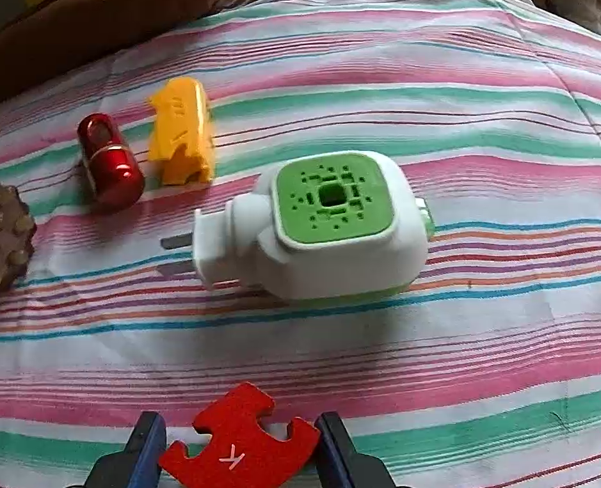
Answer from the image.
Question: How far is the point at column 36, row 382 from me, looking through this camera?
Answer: 5.3 inches

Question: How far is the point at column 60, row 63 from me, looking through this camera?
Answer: 10.8 inches

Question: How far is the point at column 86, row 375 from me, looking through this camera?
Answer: 5.3 inches

